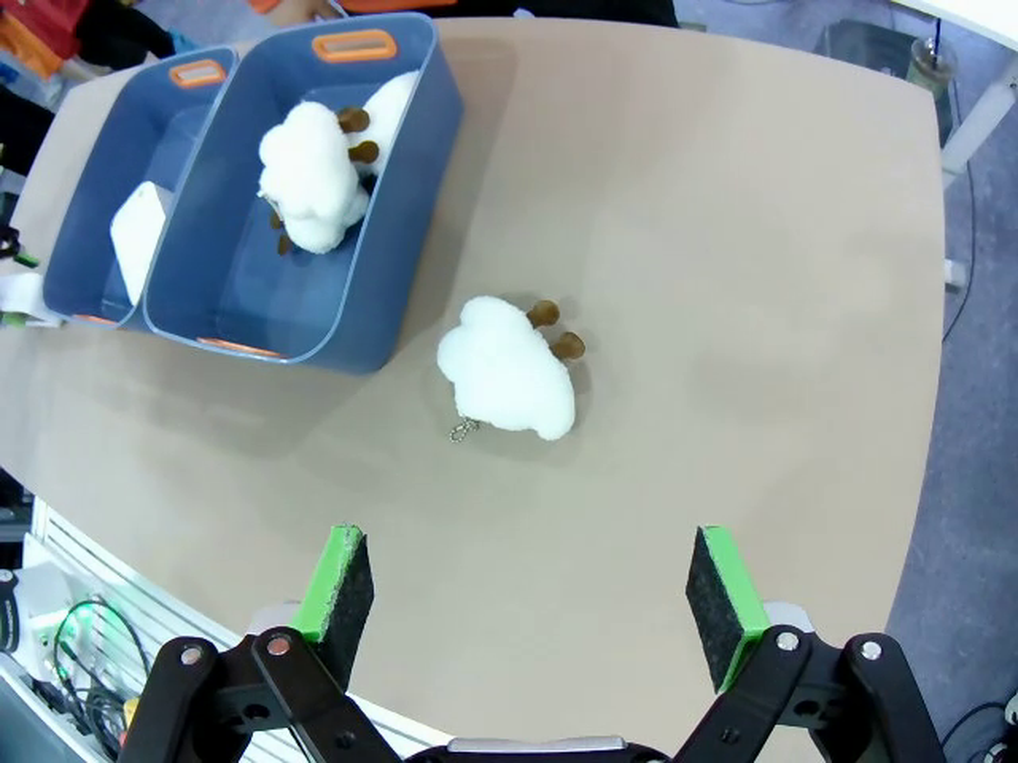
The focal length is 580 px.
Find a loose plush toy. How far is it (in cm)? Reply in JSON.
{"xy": [509, 366], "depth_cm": 36.3}
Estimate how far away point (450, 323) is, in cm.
42.5
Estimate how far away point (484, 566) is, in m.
0.39
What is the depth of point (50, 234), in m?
0.60
